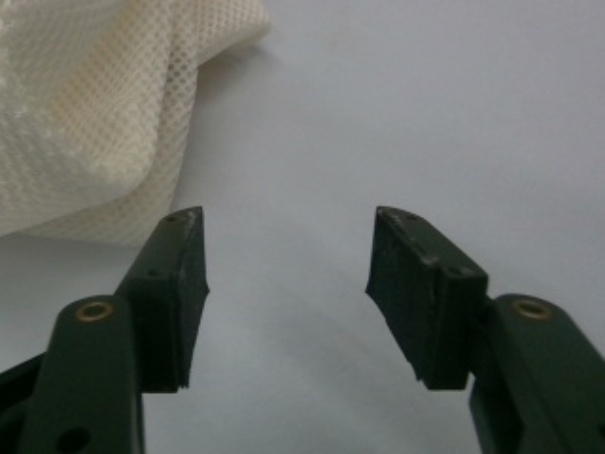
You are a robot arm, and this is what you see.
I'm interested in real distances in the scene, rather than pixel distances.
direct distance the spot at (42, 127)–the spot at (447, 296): 10.7 cm
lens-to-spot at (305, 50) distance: 22.9 cm
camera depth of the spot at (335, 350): 14.6 cm
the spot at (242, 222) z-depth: 17.3 cm
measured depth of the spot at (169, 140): 16.5 cm
